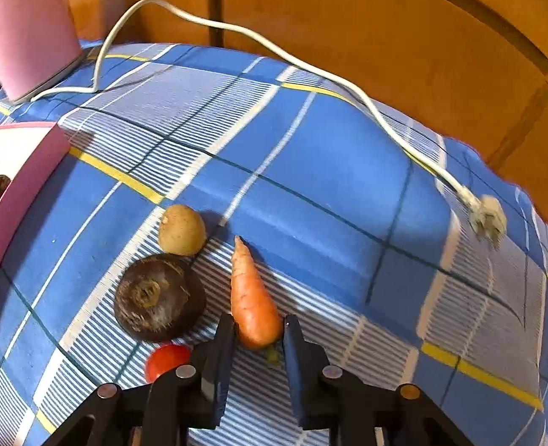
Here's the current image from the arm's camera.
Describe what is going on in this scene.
A dark gripper is reaching toward a small orange, carrot-shaped item on a blue checked cloth with white and yellow lines. A few small round items lie to its left, and a pale cord runs across the cloth behind it. There is a pink object at the left edge and a brown wooden surface at the back.

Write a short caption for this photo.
Gripper reaching for a toy-like carrot

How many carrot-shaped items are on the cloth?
There is one carrot-shaped item.

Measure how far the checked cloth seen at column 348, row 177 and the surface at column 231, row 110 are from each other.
11.0 cm

